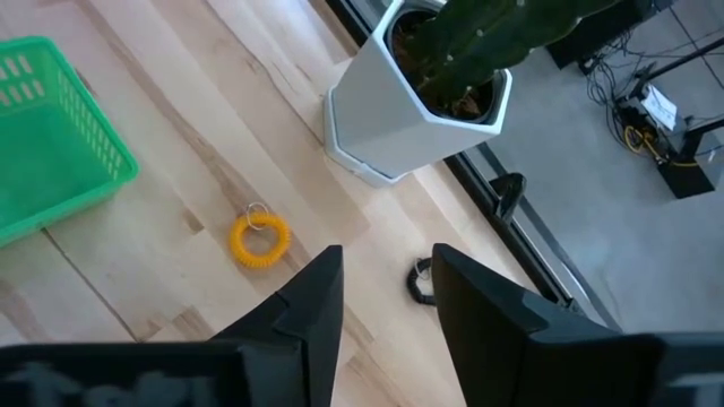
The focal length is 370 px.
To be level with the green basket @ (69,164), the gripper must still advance 0.170 metres.
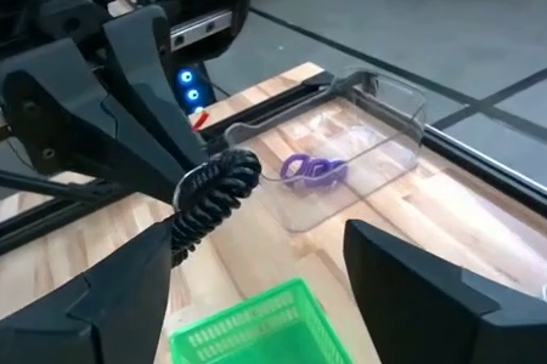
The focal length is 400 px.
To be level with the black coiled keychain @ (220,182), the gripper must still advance 0.020 metres.
